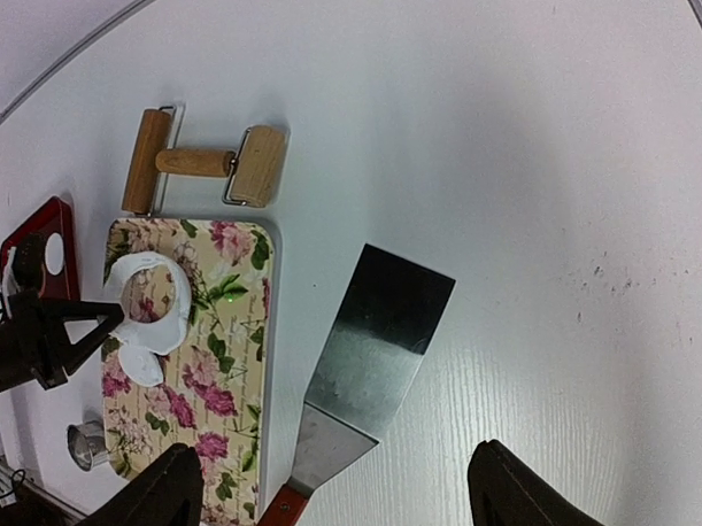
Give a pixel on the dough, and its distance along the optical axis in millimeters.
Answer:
[180, 304], 332 millimeters

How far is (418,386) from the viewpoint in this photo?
271mm

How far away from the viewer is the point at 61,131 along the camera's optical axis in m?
0.446

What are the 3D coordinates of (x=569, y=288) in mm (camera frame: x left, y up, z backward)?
(-147, -17, -239)

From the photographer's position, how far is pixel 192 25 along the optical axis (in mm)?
364

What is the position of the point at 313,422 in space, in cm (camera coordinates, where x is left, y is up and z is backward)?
(2.9, -12.6, -29.5)

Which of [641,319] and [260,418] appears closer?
[641,319]

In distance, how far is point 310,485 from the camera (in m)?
0.293

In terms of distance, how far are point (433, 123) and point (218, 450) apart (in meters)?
0.333

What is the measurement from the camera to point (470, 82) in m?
0.266

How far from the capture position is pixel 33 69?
504 millimetres

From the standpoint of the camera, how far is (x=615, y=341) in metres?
0.226

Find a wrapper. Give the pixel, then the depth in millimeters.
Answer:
(144,365), 345 millimeters

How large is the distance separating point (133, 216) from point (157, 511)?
37.8cm

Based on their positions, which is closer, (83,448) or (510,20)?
(510,20)

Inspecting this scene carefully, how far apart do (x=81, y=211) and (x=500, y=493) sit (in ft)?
1.687

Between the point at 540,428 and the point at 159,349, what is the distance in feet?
1.082

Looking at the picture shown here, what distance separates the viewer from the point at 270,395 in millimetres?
308

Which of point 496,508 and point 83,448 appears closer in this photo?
point 496,508
